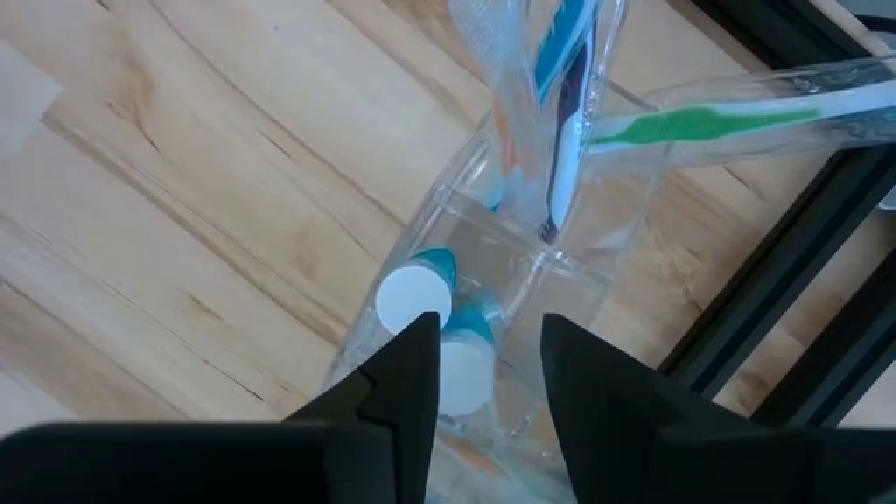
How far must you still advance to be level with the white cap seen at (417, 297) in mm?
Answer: 27
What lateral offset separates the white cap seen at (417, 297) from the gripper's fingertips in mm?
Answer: 20 left
